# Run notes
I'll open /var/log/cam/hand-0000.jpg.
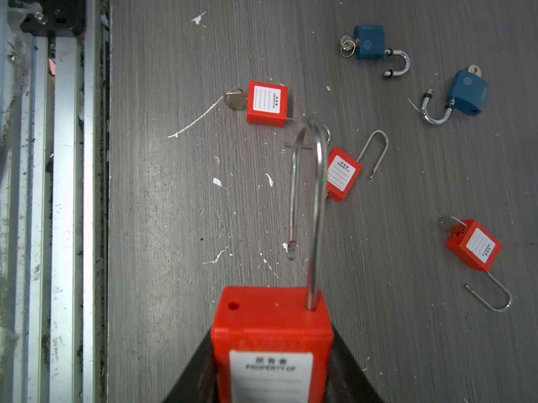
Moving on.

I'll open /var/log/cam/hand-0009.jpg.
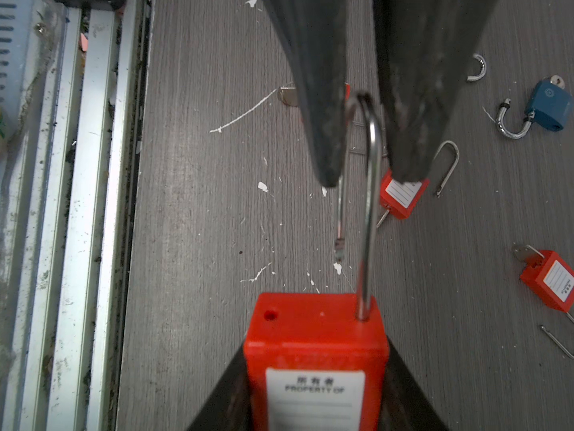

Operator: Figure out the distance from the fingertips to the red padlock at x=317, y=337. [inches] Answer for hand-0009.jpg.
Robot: 1.1in
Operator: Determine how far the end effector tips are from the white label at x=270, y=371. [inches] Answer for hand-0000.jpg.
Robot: 0.8in
